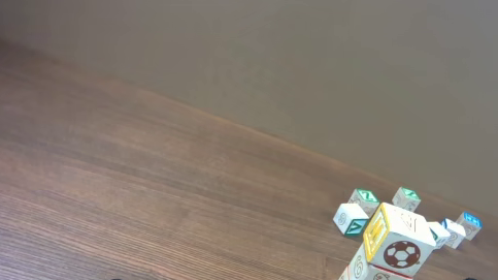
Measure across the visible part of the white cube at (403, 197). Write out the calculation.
Real size ≈ 4.0 cm
Opposite edges: (395, 194), (419, 203)
Apparent size = √((419 − 395)² + (203 − 194)²) = 26 px
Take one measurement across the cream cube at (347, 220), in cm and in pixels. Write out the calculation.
Real size ≈ 3.8 cm
Opposite edges: (339, 229), (360, 209)
Apparent size = √((360 − 339)² + (229 − 209)²) = 29 px
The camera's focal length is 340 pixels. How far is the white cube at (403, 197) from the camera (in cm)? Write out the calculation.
Depth = focal length × real size / apparent size = 340 × 4.0 / 26 = 52.3 cm
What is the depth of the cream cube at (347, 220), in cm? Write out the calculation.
Depth = focal length × real size / apparent size = 340 × 3.8 / 29 = 44.6 cm
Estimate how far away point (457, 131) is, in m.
0.596
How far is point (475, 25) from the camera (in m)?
0.510
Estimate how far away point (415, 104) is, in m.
0.578
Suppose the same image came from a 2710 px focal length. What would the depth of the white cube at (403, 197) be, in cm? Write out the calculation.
Depth = focal length × real size / apparent size = 2710 × 4.0 / 26 = 416.9 cm
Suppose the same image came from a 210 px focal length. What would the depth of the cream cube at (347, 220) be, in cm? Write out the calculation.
Depth = focal length × real size / apparent size = 210 × 3.8 / 29 = 27.5 cm
